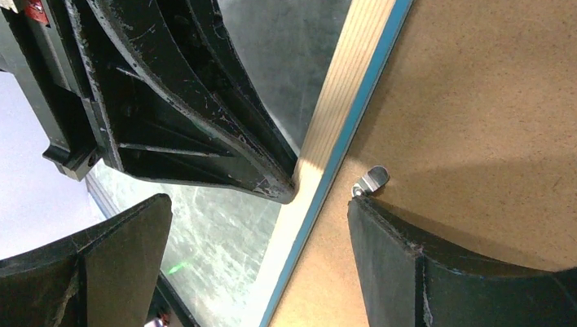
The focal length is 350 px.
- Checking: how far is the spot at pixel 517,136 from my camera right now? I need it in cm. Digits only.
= 10
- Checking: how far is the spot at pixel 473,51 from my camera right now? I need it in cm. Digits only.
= 10
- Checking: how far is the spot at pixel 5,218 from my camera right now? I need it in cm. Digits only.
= 58
